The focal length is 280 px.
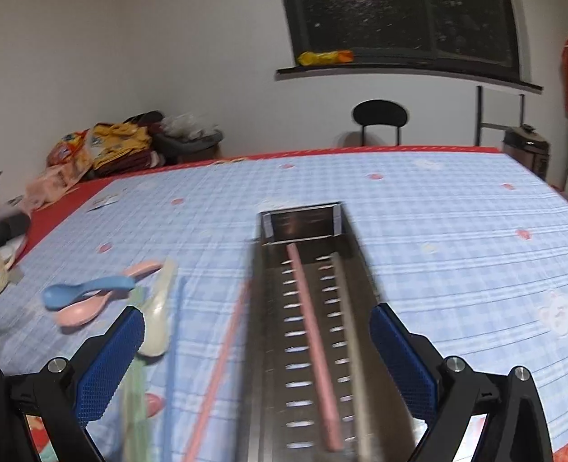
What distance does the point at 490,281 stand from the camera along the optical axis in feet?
0.743

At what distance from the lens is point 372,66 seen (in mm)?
1075

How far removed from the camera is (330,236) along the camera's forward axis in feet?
1.080

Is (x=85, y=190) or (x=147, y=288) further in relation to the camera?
(x=85, y=190)

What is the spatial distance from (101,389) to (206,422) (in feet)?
0.416

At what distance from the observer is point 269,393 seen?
0.174 meters

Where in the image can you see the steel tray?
(387, 383)

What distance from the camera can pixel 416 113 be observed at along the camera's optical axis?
117.2cm

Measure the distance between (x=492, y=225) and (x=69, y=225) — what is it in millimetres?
759

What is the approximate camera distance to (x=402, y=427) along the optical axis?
13.2 cm

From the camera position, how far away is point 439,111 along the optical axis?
1.145 metres

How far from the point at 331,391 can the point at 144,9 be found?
1.653m

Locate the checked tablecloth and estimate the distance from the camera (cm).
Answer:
(459, 252), 27.2 cm

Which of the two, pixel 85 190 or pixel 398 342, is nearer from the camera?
pixel 398 342

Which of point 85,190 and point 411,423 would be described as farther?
point 85,190

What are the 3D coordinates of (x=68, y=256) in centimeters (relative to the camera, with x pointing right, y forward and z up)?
(-35.4, 35.9, -4.5)

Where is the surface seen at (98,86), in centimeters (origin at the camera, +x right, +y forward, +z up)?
(-81.2, 91.5, 65.4)

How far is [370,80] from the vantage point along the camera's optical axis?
3.680 ft

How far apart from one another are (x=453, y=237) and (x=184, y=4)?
1.466 m
